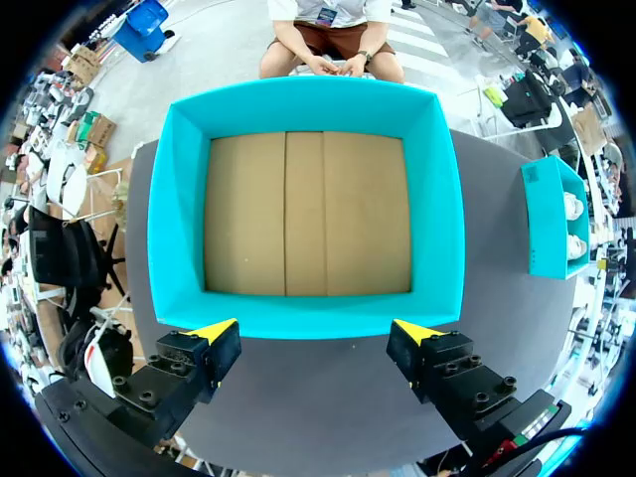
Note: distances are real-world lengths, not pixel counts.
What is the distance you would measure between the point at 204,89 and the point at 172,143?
147.1 cm

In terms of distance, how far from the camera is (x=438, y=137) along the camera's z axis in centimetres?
21.6

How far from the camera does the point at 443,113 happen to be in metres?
0.197

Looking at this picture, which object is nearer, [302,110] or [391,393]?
[302,110]

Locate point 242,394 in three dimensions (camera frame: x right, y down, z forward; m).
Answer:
(-0.152, 0.312, 0.336)

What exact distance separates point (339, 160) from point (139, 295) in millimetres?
498

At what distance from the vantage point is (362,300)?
0.999 ft

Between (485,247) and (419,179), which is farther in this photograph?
(485,247)

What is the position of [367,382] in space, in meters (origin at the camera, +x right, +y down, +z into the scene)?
(0.100, 0.271, 0.339)

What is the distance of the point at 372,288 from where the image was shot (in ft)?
1.094

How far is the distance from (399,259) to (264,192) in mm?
251

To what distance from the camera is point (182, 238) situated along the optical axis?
266 mm

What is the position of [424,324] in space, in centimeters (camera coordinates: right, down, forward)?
(12.1, 9.0, 19.9)

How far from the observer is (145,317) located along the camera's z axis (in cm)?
33.2

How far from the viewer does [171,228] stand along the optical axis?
0.786 feet

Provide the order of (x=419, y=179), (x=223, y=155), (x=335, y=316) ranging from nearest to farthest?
1. (x=335, y=316)
2. (x=419, y=179)
3. (x=223, y=155)

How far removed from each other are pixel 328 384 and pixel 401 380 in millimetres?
153

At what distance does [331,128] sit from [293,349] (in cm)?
38.8

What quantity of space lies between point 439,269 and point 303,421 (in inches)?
16.33

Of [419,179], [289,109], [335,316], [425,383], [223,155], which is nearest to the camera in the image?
[425,383]

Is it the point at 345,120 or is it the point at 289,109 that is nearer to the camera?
the point at 289,109

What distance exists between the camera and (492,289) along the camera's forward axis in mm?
342

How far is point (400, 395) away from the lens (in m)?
0.340
